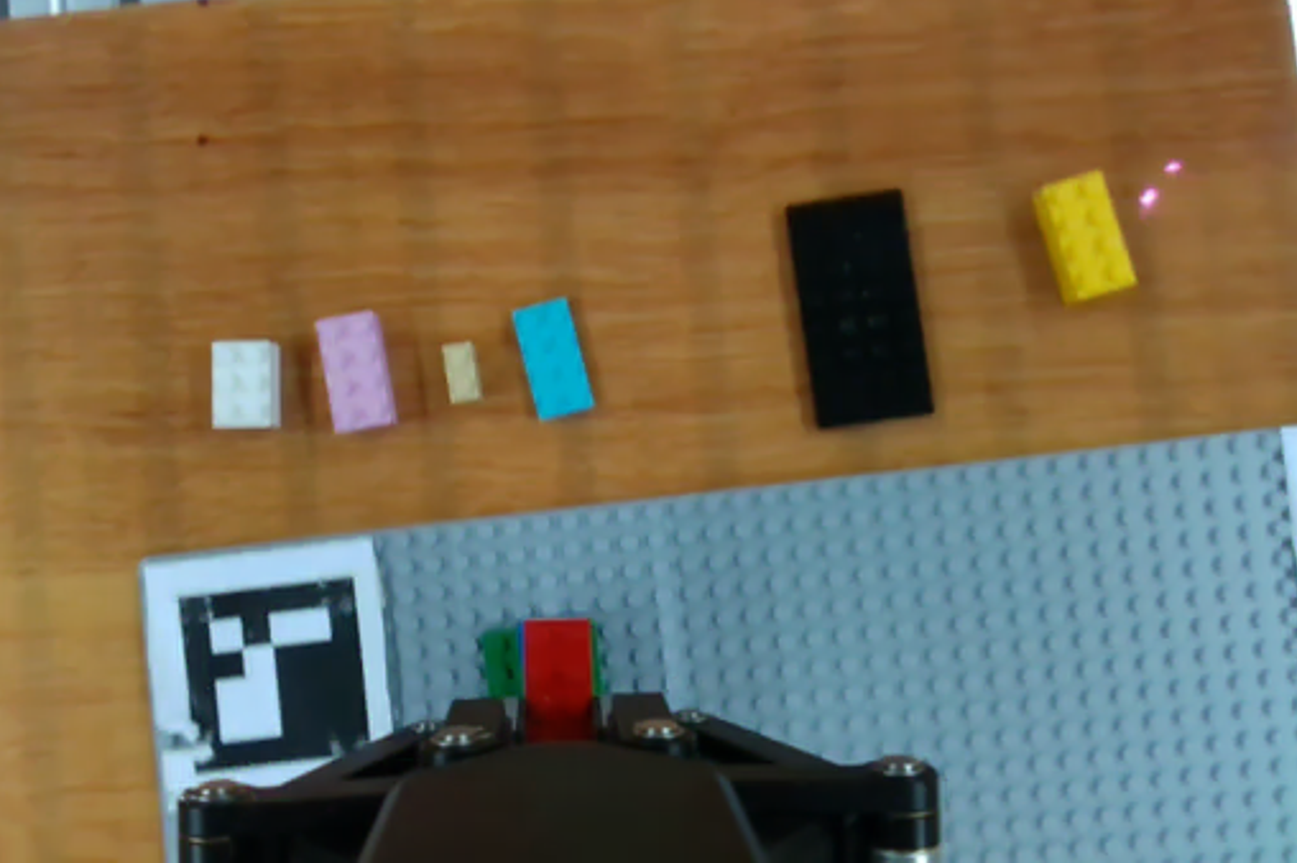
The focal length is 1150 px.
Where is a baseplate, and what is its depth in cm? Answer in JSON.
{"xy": [1012, 619], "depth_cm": 31.6}
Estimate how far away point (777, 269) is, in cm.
32.7
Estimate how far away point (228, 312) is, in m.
0.33
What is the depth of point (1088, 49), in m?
0.33
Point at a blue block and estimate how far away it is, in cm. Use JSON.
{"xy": [547, 338], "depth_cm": 32.4}
